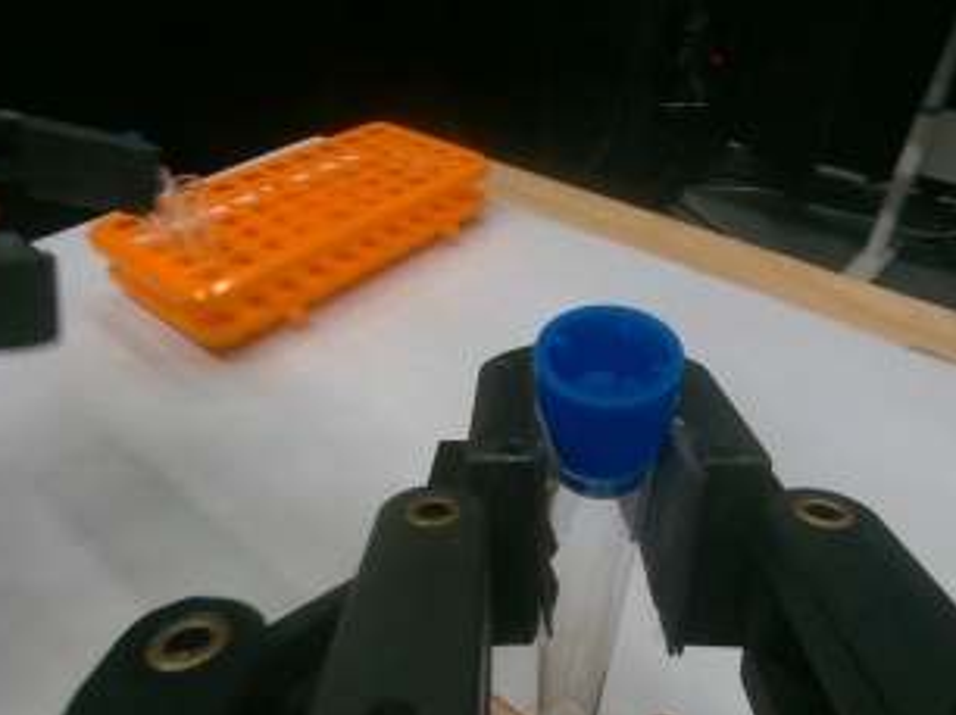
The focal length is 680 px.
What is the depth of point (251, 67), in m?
1.217
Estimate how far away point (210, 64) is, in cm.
113.4
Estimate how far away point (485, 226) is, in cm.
51.2
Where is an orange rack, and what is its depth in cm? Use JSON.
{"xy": [326, 210], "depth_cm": 42.8}
